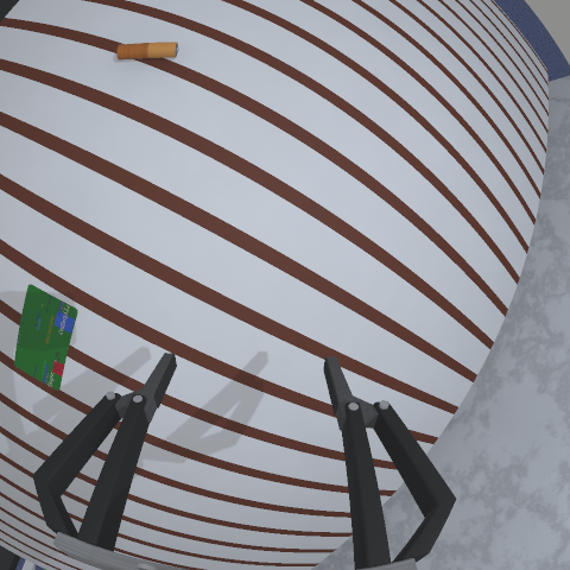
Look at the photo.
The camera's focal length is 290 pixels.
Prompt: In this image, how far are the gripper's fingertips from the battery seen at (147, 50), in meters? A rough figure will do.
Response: Approximately 0.25 m.

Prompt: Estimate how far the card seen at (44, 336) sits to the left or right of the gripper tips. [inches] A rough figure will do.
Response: Roughly 7 in left.

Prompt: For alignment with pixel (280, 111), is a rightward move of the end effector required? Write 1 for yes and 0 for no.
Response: 1

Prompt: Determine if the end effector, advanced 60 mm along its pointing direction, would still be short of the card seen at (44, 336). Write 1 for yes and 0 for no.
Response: 0

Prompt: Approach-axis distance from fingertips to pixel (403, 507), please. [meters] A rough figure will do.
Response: Roughly 0.04 m.

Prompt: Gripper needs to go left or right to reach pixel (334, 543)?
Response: Should be right.

